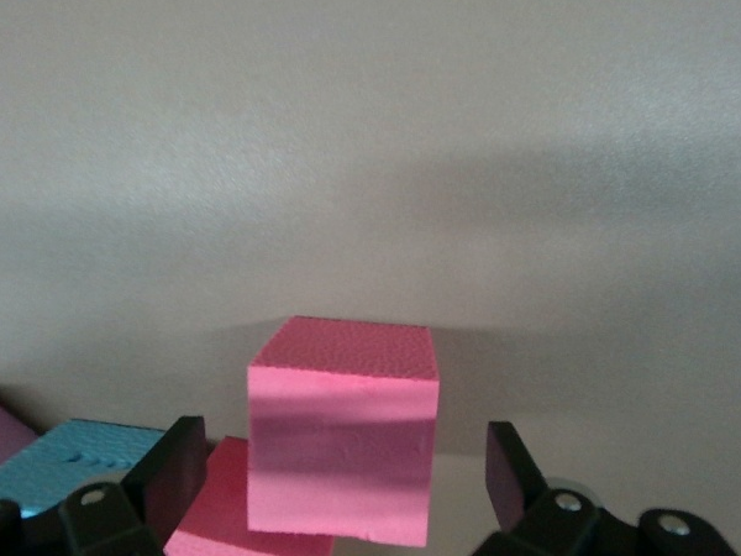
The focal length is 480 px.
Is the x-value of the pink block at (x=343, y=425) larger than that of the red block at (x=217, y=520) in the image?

yes

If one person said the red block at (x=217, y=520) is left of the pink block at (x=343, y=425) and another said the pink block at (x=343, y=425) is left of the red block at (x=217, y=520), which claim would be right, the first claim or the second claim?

the first claim

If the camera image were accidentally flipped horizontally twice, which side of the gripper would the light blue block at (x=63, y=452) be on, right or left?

left

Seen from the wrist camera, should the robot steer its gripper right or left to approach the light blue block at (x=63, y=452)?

left

